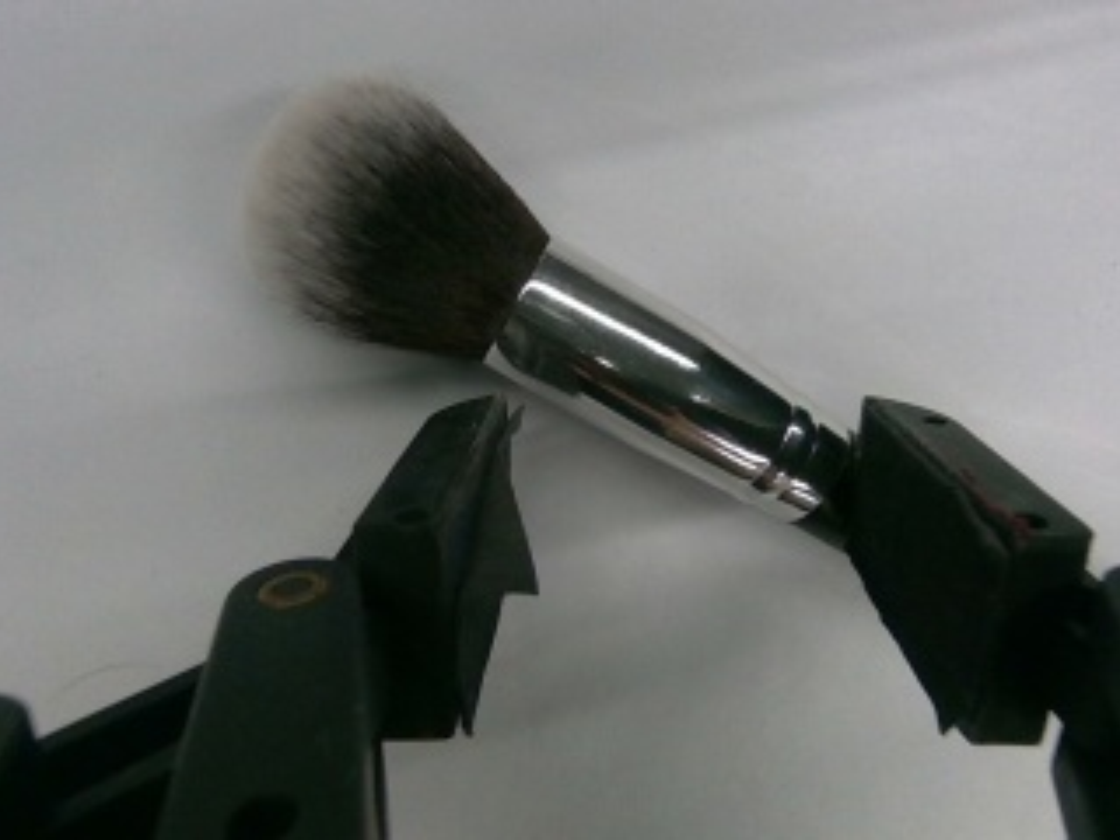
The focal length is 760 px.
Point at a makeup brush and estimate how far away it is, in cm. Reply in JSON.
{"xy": [414, 257], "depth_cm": 10.5}
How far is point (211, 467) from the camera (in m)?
0.106
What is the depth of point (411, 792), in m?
0.112
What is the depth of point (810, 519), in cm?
9.8
